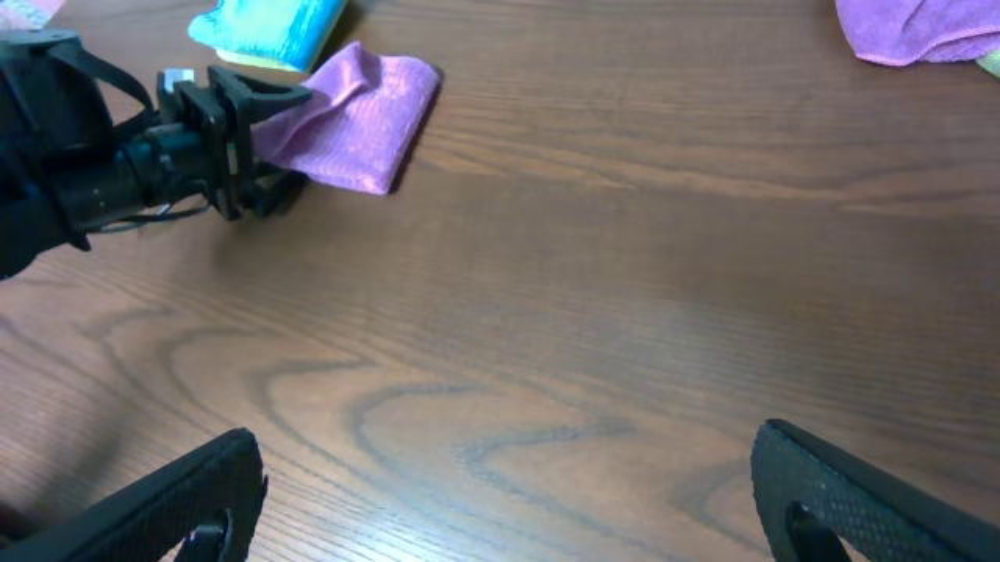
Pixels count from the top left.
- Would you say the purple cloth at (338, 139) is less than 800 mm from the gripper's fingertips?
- Yes.
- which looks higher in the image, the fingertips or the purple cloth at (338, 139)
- The purple cloth at (338, 139).
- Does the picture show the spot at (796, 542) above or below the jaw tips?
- Below.
